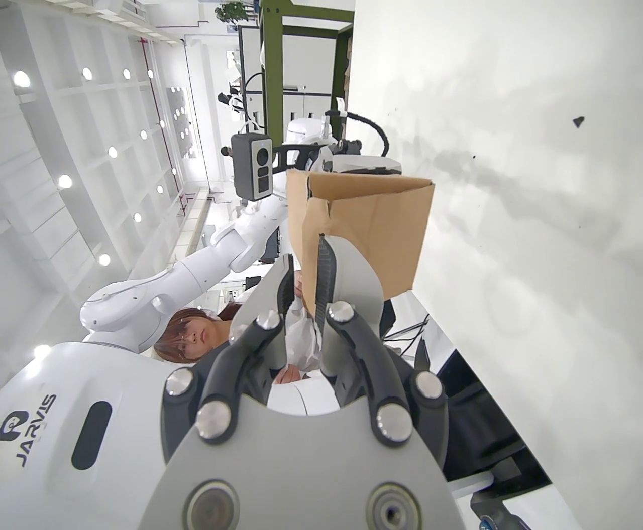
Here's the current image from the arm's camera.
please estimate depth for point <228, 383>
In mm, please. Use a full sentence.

The distance between the camera and point <228, 383> comes out to 63 millimeters.

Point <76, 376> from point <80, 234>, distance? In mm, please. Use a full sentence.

Between point <76, 376> and point <80, 234>, the distance is 5326 millimeters.

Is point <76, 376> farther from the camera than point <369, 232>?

yes

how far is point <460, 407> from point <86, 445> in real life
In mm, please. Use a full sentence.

The straight-line distance between point <86, 445> and point <460, 407> is 771 millimeters.

